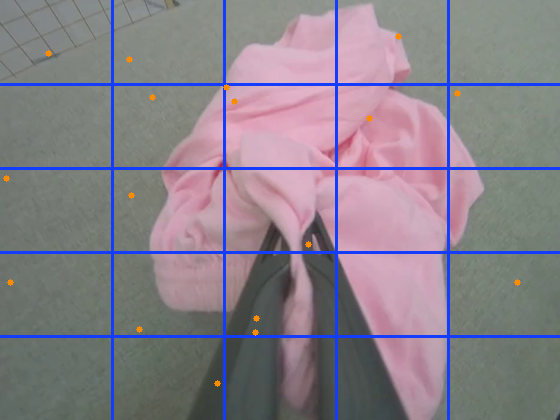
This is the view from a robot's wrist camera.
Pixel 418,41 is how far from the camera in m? 0.281
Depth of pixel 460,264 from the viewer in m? 0.191
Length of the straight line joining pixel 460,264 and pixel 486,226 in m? 0.039
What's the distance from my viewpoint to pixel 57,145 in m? 0.207
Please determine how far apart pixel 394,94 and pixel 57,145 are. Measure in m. 0.251
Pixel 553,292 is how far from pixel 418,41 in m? 0.251
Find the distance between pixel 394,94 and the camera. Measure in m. 0.212
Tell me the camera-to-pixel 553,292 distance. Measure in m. 0.194
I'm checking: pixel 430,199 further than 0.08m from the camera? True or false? True.
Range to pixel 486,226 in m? 0.203
